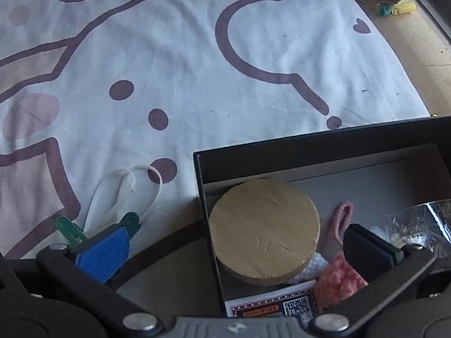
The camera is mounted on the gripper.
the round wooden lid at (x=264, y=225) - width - 6 cm
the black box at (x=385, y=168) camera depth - 24 cm
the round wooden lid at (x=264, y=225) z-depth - 19 cm
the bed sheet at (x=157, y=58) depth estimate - 27 cm
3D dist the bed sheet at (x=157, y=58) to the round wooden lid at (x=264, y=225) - 17 cm
